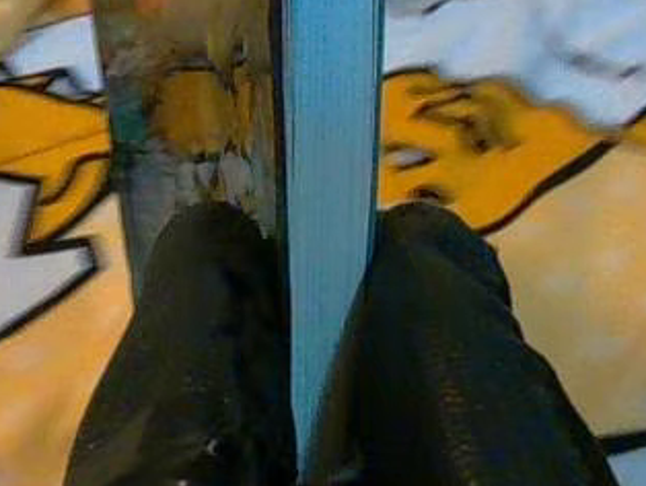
Checking: how far is pixel (630, 204) from my camera right now? Round it.
It's about 13in away.

Where along the depth axis is pixel (396, 295), counting from the camera? Round it.
Close to 3in.

Along the viewing direction, how far away is pixel (313, 231)? Round it.
The camera is 3in from pixel (313, 231).

is pixel (457, 256) further away than 2in from cam
Yes or no?
yes

Determine whether pixel (110, 272) or pixel (424, 184) is closer to the camera.
Looks like pixel (110, 272).

From pixel (424, 184), how far is pixel (110, 272)? Round it.
I get 5in.

